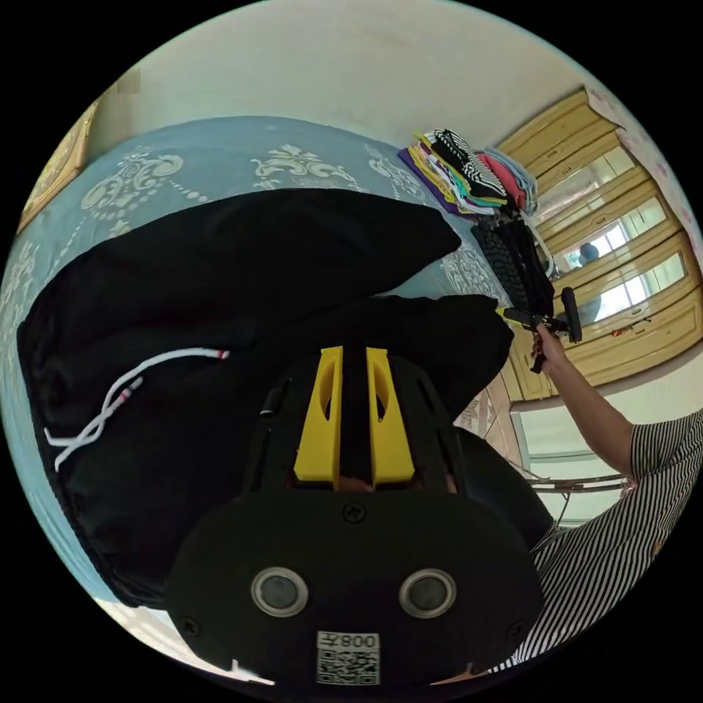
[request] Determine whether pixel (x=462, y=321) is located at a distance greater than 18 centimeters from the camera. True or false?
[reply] True.
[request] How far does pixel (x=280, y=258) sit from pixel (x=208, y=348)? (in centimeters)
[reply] Around 12.7 centimeters.
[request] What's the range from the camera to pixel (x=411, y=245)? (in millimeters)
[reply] Around 338 millimeters.
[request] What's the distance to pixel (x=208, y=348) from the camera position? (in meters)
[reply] Around 0.156 meters.
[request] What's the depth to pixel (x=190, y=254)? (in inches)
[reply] Around 6.4 inches.
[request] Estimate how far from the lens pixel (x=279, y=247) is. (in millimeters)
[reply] Around 215 millimeters.
